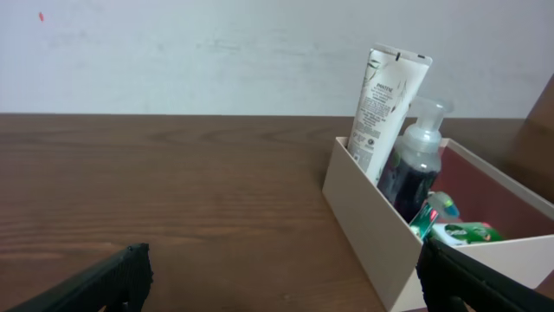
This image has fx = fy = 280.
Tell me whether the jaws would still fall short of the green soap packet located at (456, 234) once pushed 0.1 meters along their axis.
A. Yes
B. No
A. Yes

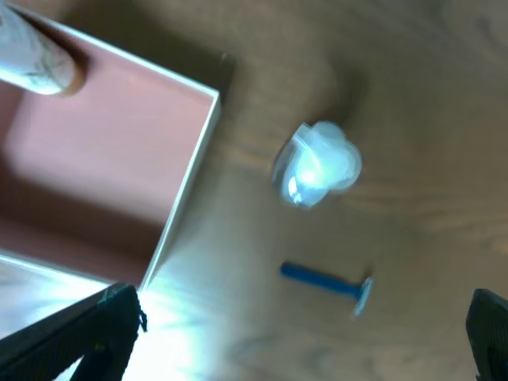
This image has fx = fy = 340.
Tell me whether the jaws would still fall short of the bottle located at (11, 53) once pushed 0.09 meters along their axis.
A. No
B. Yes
B. Yes

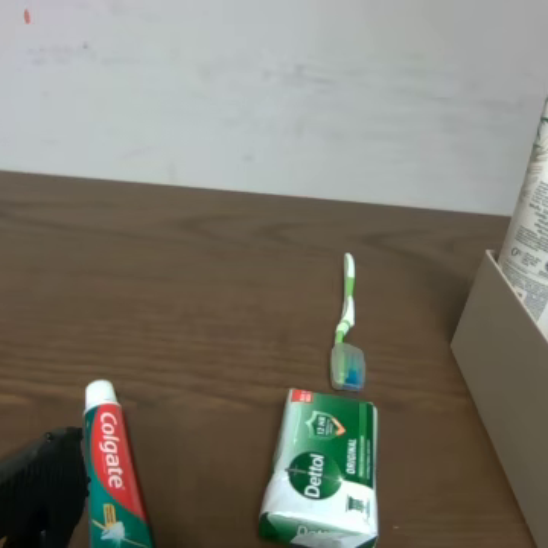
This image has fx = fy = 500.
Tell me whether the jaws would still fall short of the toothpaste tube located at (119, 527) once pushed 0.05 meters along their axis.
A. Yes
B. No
A. Yes

